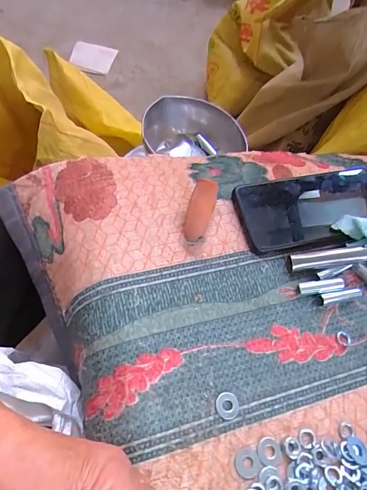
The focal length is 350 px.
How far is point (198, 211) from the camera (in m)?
0.32
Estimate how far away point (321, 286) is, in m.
0.32
